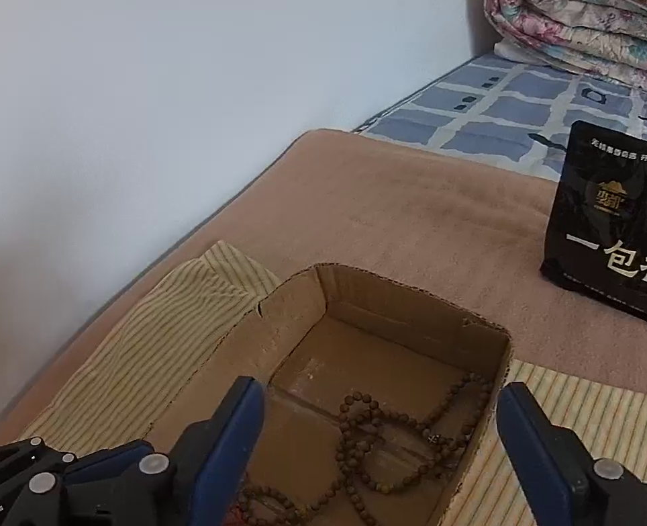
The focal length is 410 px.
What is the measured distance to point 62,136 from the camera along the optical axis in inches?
13.61

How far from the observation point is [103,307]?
447mm

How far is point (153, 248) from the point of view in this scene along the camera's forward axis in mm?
482

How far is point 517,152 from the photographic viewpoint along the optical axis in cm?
53.5

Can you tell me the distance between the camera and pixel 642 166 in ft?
0.81

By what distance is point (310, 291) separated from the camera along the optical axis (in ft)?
1.09

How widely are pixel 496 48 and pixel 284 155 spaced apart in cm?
71.7

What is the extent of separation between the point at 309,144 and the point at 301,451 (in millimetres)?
443

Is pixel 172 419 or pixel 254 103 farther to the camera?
pixel 254 103

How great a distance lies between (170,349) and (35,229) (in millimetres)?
195

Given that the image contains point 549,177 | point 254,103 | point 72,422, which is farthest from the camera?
point 254,103

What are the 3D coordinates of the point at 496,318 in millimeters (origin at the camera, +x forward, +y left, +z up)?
(329, -147, -47)

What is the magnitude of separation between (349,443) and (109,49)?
42.8cm

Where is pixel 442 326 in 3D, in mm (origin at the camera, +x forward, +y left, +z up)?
(281, -84, -45)

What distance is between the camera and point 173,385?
33.0 cm

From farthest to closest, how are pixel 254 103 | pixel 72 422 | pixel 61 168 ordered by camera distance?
pixel 254 103 → pixel 61 168 → pixel 72 422

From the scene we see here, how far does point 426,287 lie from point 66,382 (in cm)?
38.0

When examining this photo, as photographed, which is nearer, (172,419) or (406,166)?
(172,419)

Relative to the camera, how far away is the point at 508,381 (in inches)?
11.01

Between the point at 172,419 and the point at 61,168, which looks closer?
the point at 172,419

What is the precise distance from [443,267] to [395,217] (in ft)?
0.32

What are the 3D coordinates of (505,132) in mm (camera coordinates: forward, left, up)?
(597, -289, 215)

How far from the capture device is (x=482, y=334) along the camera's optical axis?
0.836 ft
